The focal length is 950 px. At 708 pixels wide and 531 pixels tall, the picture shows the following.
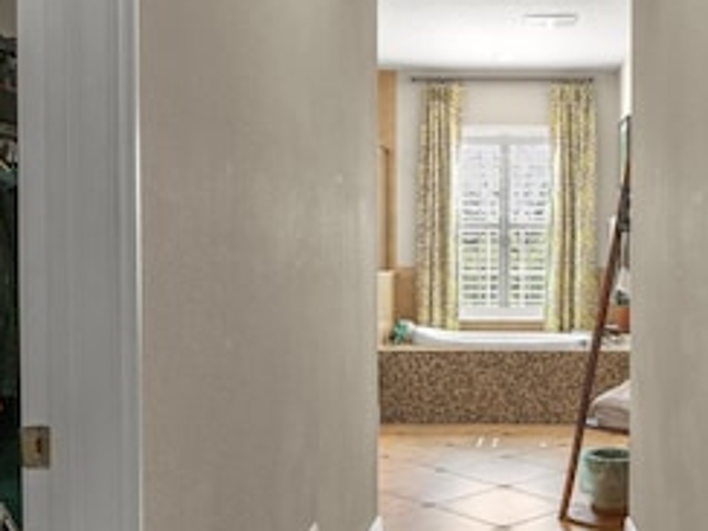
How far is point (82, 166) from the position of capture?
133 cm

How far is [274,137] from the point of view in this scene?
6.87ft

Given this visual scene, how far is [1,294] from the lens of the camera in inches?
113

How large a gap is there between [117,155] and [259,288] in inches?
27.3

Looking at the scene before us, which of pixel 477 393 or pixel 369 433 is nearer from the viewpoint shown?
pixel 369 433

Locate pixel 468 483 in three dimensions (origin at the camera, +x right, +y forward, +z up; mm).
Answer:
(570, 4562, -1061)

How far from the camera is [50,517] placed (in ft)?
4.41

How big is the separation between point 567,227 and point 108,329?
6756mm

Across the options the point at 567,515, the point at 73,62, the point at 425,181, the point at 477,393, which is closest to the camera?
the point at 73,62

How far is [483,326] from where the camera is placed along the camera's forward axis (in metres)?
7.87

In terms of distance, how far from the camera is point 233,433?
1813 millimetres

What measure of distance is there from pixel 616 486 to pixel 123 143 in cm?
300

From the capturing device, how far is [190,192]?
1.59 metres

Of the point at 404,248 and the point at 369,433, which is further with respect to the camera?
the point at 404,248

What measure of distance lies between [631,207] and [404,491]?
174 cm

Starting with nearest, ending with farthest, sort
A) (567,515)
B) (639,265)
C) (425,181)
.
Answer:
(639,265) < (567,515) < (425,181)

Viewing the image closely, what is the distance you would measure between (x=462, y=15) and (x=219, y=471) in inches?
188

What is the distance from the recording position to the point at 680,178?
250 centimetres

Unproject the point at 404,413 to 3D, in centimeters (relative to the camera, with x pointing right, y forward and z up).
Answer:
(35, 617, -97)

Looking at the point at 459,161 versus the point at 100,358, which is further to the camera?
the point at 459,161

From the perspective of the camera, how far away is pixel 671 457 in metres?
2.61

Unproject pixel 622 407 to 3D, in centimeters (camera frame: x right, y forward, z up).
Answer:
(141, 478, -74)

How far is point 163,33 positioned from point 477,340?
18.1 feet
